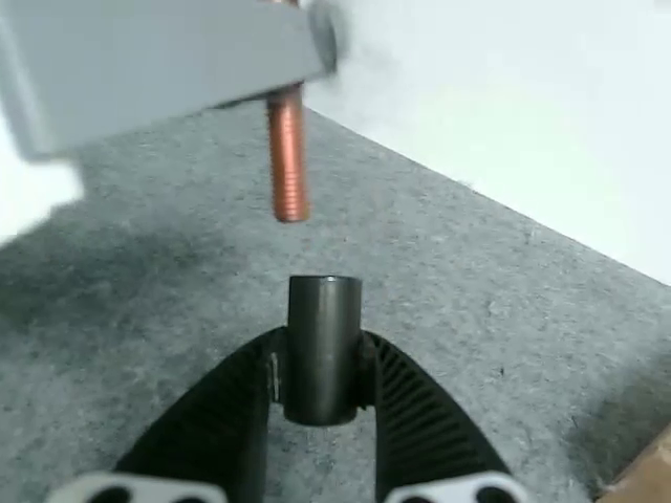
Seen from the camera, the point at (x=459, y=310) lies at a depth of 0.329 m.
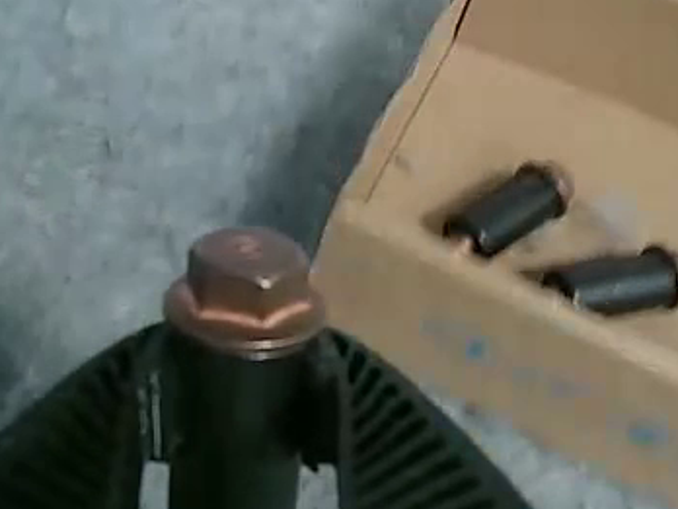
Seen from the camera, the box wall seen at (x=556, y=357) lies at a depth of 0.212 m.
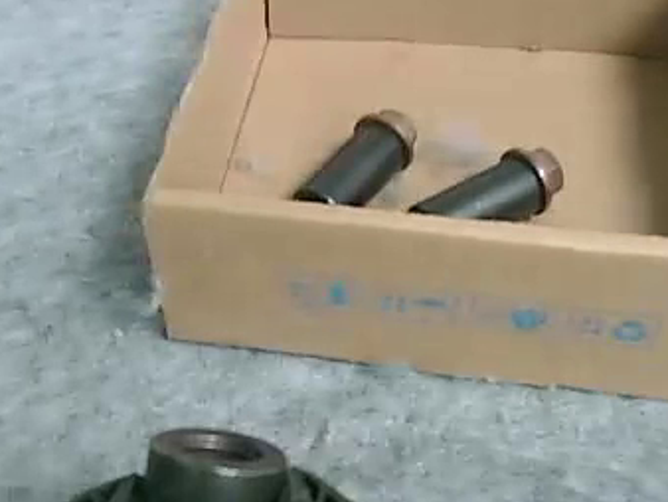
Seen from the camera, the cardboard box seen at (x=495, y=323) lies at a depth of 0.208 m.
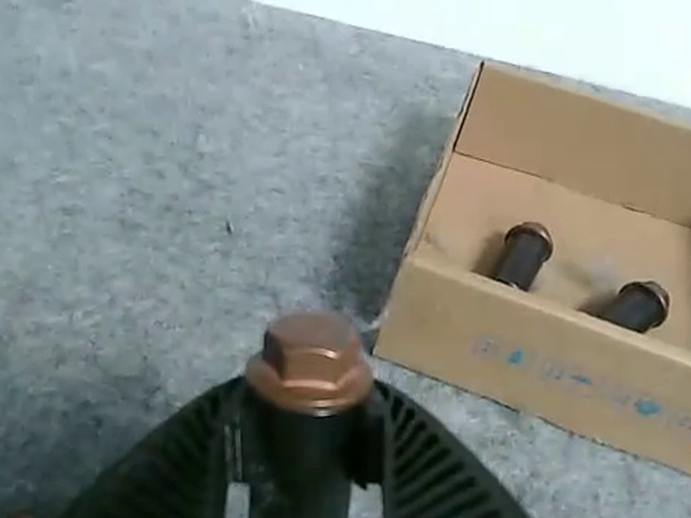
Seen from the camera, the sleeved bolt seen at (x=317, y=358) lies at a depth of 0.111 m.
